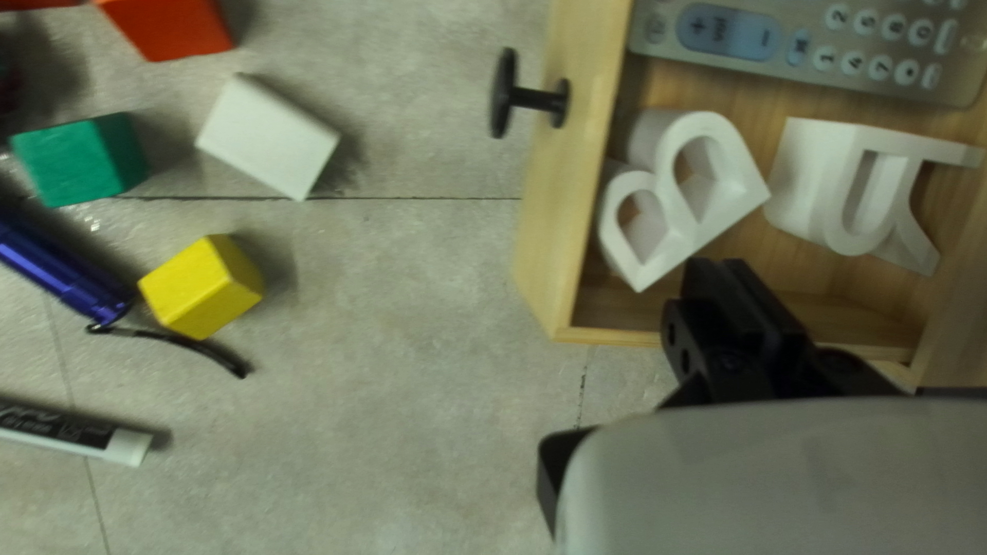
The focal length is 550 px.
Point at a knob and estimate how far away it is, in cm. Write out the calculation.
Position in the image: (527, 93)
Edge pixels: (491, 92), (568, 96)
Span in pixels = √((568 - 491)² + (96 - 92)²) = 77 px
Real span ≈ 2.7 cm
Depth = focal length · real span / span in pixels = 550 · 2.7 / 77 = 19.3 cm
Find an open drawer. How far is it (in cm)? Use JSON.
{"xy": [551, 232], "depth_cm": 19.8}
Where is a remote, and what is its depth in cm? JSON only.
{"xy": [794, 45], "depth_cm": 20.9}
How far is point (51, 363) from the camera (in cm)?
29.3
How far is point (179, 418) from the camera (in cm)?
32.1
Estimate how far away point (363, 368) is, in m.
0.337
